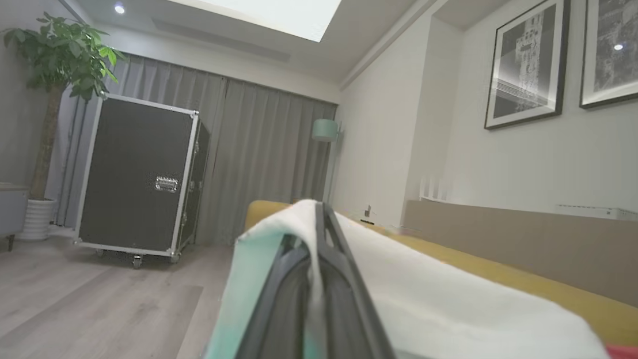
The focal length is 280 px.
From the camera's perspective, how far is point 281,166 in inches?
140.36

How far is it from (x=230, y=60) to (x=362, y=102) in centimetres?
171.7

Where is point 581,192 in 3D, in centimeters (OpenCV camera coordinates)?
(106.9, 5.1, 113.2)

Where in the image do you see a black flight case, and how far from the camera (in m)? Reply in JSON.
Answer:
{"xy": [138, 182], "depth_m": 2.112}

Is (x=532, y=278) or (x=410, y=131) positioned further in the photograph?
(x=410, y=131)

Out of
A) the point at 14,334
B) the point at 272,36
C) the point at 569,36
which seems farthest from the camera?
the point at 272,36

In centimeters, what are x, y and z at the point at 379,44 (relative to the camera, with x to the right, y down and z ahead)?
(56.1, -126.2, 267.1)

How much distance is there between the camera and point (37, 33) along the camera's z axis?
2.078 m

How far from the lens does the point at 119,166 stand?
2077 mm

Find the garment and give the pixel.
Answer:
(432, 292)

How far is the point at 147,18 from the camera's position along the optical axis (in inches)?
115.36

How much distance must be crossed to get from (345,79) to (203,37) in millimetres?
1719

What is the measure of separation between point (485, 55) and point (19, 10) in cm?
345.2

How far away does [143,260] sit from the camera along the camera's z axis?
232.9cm

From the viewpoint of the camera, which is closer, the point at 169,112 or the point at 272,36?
the point at 169,112

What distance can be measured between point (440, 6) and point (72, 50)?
2773 mm

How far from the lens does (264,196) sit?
348.6 cm

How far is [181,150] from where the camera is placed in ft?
7.223

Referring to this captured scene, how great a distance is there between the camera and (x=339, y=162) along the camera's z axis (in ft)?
10.865

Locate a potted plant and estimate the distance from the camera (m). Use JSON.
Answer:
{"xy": [61, 55], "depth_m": 2.159}
